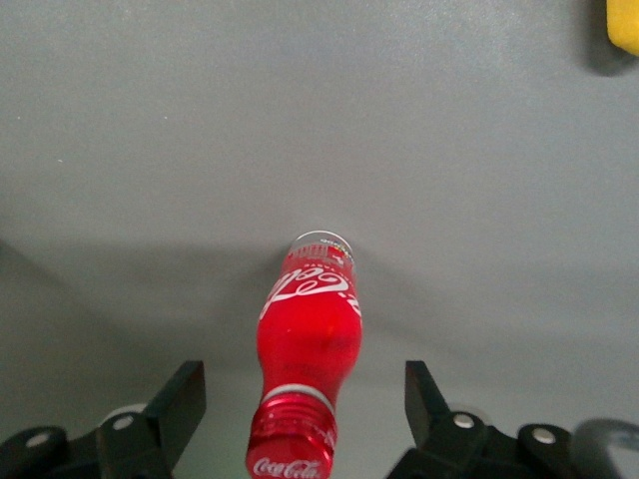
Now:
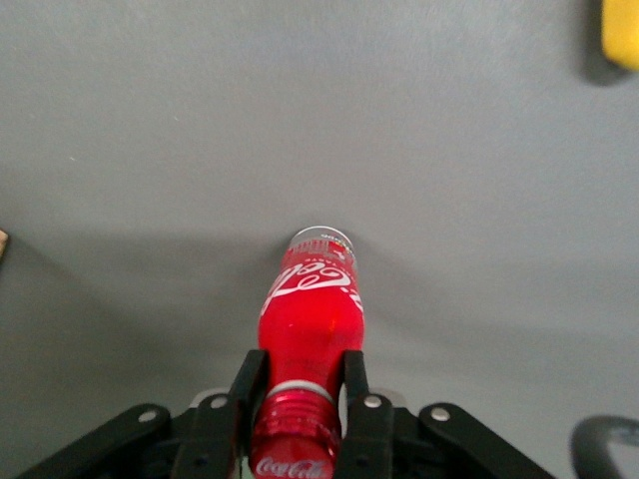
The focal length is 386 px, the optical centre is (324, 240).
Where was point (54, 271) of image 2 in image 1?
[44, 277]
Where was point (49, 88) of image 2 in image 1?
[36, 88]
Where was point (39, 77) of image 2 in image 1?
[25, 77]
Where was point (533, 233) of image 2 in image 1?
[539, 230]
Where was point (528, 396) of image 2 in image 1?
[538, 402]
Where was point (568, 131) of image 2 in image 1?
[573, 123]
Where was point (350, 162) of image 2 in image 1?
[346, 159]
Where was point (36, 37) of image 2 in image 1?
[21, 36]
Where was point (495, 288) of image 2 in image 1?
[500, 289]
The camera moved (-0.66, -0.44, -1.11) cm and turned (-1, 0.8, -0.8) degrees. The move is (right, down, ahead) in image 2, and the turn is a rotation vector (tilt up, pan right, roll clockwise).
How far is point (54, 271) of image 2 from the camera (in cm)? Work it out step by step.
Same point in image 1: (44, 277)
Lens distortion: small
Corrected for the turn = (44, 277) rotated by (1, -0.8, 0.8) degrees = (36, 267)
Disparity in x = 36 - 54 = -18 px
Pixels from centre = 36 - 324 = -288 px
Depth = (focal length * move right - pixels from centre * move ahead) / disparity = (386 * (-0.66) - (-288) * (-1.11)) / (-18) = (-254.76 - 319.68) / (-18) = -574.44 / (-18) = 31.9 cm
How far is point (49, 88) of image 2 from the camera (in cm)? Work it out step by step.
Same point in image 1: (36, 88)
Lens distortion: small
Corrected for the turn = (36, 88) rotated by (1, -0.8, 0.8) degrees = (28, 74)
Disparity in x = 28 - 49 = -21 px
Pixels from centre = 28 - 324 = -296 px
Depth = (focal length * move right - pixels from centre * move ahead) / disparity = (386 * (-0.66) - (-296) * (-1.11)) / (-21) = (-254.76 - 328.56) / (-21) = -583.32 / (-21) = 27.8 cm
